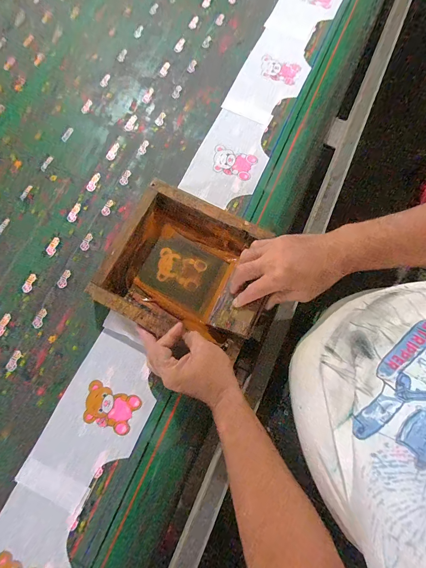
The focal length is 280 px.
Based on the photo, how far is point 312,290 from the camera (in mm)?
380

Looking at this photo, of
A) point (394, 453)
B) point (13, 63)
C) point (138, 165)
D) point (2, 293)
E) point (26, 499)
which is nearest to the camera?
point (394, 453)

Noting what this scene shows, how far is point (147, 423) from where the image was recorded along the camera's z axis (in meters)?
0.44

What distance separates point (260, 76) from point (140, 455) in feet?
2.55

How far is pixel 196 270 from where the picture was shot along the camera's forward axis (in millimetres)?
504

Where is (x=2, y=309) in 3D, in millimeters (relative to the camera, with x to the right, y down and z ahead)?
(-365, 44, 484)

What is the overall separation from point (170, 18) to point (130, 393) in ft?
2.70

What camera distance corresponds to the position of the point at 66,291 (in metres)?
0.49

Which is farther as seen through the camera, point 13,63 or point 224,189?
point 13,63

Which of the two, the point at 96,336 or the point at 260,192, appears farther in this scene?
the point at 260,192

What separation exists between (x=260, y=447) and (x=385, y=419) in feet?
0.61

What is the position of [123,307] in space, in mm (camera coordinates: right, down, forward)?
(-141, 37, 440)

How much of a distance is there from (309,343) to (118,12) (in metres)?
0.86

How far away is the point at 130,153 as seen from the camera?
22.20 inches

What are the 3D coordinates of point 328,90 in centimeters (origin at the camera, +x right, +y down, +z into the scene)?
(25.4, -42.3, 61.3)

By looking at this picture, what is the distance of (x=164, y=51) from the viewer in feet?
2.07

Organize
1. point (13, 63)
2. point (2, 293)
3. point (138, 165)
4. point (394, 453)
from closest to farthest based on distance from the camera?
point (394, 453) → point (2, 293) → point (138, 165) → point (13, 63)

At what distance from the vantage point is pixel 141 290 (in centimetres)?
49.1

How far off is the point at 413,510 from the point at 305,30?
2.903 ft

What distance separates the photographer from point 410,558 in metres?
0.17

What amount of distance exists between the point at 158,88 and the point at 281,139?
287 millimetres

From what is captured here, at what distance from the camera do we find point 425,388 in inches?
9.37

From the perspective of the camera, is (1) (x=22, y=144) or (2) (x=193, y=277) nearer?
(2) (x=193, y=277)
